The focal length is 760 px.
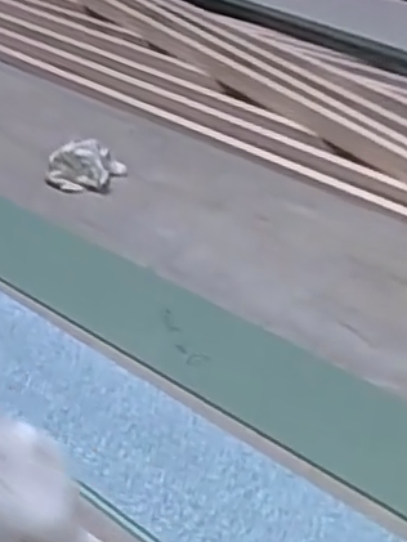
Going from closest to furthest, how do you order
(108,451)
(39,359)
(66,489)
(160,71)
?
(66,489) < (108,451) < (39,359) < (160,71)

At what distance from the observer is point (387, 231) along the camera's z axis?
126.1cm

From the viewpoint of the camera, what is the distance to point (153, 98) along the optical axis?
6.324 feet

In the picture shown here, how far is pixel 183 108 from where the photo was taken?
6.209 ft

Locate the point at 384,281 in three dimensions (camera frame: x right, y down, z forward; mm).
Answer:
(256, 18, 1123)

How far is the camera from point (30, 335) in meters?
0.895

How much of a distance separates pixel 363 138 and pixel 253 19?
94.2 cm

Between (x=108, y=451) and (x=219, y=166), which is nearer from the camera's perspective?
(x=108, y=451)

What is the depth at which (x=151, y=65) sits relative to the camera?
2.167 metres

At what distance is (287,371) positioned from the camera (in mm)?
904

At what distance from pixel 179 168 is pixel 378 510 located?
2.571ft

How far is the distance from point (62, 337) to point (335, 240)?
502mm

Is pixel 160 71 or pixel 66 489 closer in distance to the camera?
pixel 66 489

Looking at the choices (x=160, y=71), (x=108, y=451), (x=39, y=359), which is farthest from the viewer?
(x=160, y=71)

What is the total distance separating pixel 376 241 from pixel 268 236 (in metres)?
0.174

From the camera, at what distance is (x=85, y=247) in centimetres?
111.7

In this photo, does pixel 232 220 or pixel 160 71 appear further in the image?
pixel 160 71

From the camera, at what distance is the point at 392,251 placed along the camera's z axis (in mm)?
1198

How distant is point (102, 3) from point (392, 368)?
77.24 inches

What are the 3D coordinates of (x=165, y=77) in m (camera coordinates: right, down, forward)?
(-0.106, -0.505, 2.100)

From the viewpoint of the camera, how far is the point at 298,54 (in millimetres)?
2330

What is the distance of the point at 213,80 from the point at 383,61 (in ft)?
1.766

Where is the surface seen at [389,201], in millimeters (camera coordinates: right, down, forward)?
(368, -133, 1592)
